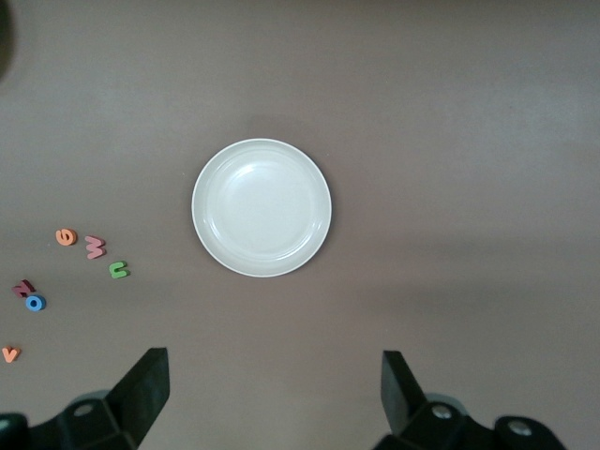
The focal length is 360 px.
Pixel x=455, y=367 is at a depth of 583mm.
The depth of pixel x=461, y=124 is 519mm.
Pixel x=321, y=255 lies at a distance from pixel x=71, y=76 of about 443mm.
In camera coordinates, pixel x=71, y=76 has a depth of 513mm.
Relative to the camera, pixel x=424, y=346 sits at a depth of 577mm.
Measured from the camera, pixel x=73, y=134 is 527mm away.
